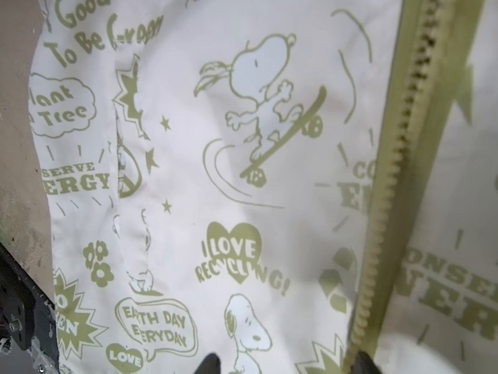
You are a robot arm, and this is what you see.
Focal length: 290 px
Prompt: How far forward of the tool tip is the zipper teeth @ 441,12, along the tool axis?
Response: 34 millimeters.

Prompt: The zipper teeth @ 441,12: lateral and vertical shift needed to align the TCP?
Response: 44 millimeters right / 97 millimeters up.

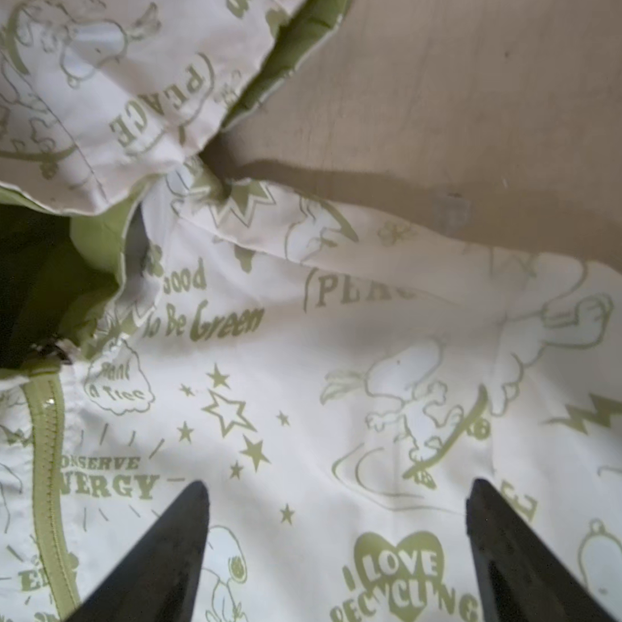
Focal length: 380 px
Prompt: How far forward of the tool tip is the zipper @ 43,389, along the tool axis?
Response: 82 millimeters.

